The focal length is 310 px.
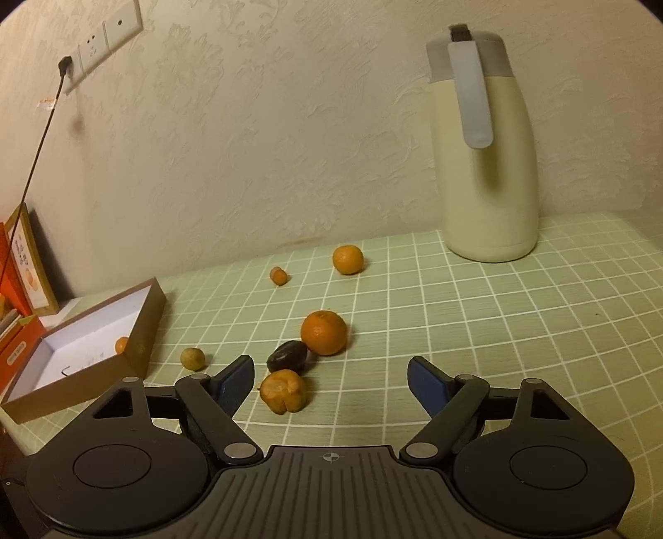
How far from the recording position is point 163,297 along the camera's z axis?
18.20 inches

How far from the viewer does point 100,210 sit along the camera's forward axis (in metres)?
0.535

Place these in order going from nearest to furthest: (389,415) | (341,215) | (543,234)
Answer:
(389,415)
(543,234)
(341,215)

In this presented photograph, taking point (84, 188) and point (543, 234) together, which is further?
point (84, 188)

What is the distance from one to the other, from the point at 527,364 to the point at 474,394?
175mm

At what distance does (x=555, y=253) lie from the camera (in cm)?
31.4

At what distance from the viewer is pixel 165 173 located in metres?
0.476

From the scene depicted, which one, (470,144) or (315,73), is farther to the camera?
(315,73)

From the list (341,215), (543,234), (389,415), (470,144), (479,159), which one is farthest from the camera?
(341,215)

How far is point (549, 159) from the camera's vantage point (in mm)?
364

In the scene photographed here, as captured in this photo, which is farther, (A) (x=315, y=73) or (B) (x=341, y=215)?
(B) (x=341, y=215)

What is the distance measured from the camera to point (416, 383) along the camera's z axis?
0.392 feet

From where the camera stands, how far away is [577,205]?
0.387 metres

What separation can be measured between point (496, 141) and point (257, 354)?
326 mm

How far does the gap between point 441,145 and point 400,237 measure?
16.6 cm

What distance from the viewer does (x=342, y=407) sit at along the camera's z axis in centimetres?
22.9

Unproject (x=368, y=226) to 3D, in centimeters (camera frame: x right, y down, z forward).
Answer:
(5.7, -9.4, 48.3)

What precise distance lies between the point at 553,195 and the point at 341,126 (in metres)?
0.351

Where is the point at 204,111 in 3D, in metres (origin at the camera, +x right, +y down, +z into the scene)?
(-0.205, -0.277, 0.409)

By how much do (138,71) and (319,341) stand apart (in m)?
0.548

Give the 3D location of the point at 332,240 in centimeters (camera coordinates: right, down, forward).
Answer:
(0.0, -7.4, 50.5)

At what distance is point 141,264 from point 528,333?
70.3cm

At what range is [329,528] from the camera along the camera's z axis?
38mm
